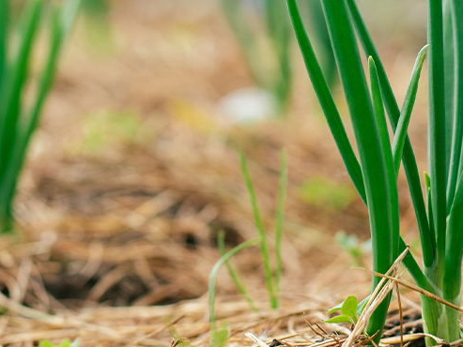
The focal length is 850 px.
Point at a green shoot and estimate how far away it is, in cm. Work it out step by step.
Location: (263, 237)
Edges: (274, 309), (281, 152)
Size in pixels = sqrt((281 - 274)^2 + (309 - 152)^2) = 157 px
Physical size: about 9.0 cm
Depth = focal length * physical size / size in pixels = 850 * 9.0 / 157 = 48.7 cm
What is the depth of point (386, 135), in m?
0.375
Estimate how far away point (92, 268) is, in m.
0.595
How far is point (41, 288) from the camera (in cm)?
56.5
